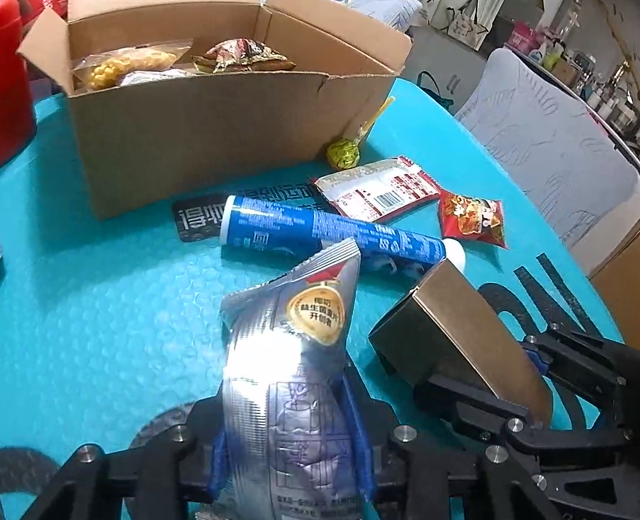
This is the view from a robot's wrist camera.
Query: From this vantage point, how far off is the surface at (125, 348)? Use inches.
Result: 5 inches.
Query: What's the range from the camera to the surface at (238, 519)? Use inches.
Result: 3 inches.
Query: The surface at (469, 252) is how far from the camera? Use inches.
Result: 10 inches.
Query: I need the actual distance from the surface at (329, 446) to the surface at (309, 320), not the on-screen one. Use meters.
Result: 0.04 meters.
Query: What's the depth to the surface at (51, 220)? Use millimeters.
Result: 148 millimeters.
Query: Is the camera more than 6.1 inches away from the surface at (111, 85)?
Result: Yes.
